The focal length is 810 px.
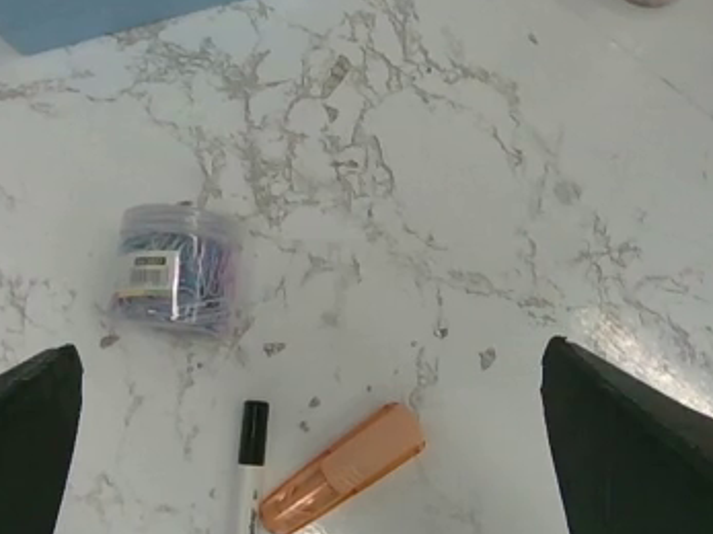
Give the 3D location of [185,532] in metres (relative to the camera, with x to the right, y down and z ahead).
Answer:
(-0.082, 0.128, 0.383)

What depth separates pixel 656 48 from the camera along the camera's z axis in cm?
42.3

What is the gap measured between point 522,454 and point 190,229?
0.187 m

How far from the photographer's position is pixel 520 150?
415 mm

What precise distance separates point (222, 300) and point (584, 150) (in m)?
0.196

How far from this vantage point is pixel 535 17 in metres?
0.431

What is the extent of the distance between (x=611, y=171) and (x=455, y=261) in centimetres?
9.1

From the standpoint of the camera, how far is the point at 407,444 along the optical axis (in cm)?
37.3

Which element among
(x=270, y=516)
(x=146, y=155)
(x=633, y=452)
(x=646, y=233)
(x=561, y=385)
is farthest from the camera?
(x=146, y=155)

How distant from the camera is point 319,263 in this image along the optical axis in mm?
408

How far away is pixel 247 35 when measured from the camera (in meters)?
0.440

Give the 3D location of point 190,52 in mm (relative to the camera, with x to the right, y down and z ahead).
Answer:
(-92, -119, 440)

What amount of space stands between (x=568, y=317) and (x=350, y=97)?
159 mm

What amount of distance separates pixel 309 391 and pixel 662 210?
19.5 cm

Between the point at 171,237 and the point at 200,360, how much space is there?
0.073 meters

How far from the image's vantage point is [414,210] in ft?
1.350

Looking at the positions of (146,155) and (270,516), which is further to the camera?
(146,155)

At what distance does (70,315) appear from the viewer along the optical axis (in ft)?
1.346

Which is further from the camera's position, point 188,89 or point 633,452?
point 188,89

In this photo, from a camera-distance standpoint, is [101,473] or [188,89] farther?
[188,89]

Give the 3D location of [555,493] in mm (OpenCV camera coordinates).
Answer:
(92, 105, 377)

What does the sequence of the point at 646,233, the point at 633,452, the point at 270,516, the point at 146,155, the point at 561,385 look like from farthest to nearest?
the point at 146,155 > the point at 646,233 > the point at 270,516 > the point at 561,385 > the point at 633,452

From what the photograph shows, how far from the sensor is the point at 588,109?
16.44 inches
